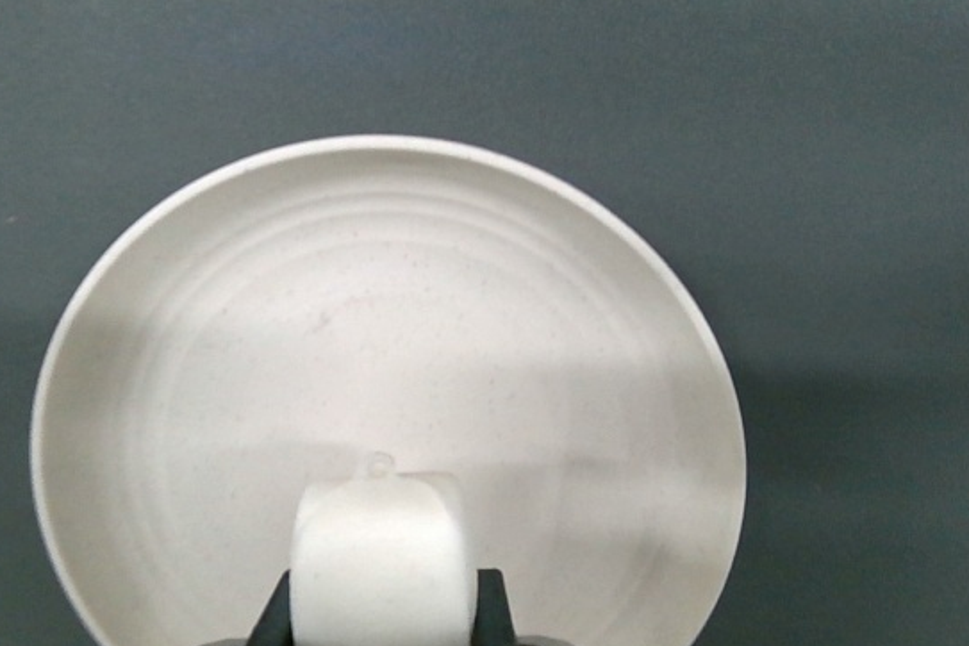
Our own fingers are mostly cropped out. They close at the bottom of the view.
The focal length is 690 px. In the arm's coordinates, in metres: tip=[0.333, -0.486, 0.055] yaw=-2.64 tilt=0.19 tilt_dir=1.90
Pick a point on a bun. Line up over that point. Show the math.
Bun: at (379, 629)
Spot straight below the gripper: (394, 638)
Gap right in the image ≈ 0.001 m
Gap up in the image ≈ 0.025 m
Image right, in the arm's axes = (cos(yaw), sin(yaw)) = (cos(-2.64), sin(-2.64)) = (-0.877, -0.481)
Image up, in the arm's axes = (-sin(yaw), cos(yaw)) = (0.481, -0.877)
Move = gap right · image right + gap up · image up = 0.001 · (-0.877, -0.481) + 0.025 · (0.481, -0.877) = (0.011, -0.022) m
Goal = tip + move = (0.333, -0.486) + (0.011, -0.022) = (0.344, -0.508) m
Distance to move = √(0.011² + (-0.022)²) = 0.025 m
Lined up before moving (within 0.02 m)? 0.025 ≥ 0.02, so no
